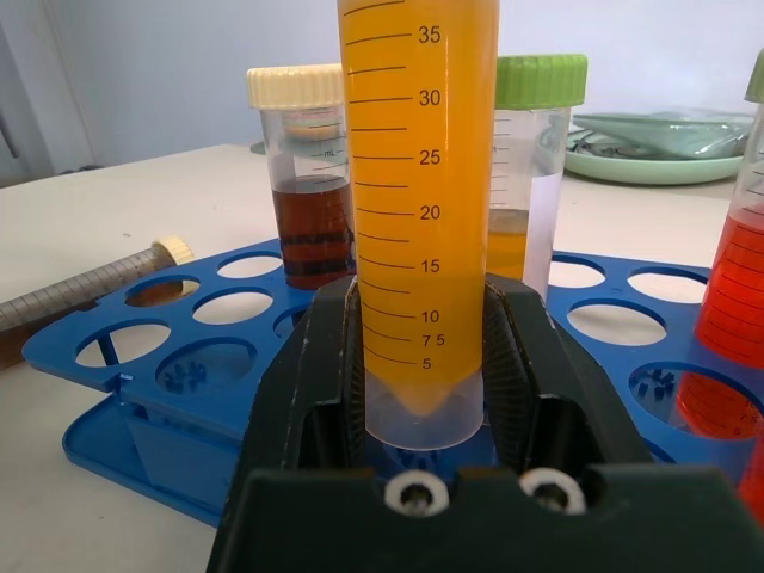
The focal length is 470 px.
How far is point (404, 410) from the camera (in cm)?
10.2
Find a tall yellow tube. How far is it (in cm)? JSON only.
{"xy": [417, 179], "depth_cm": 8.2}
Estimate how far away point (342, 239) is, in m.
0.169
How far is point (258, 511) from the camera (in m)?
0.054
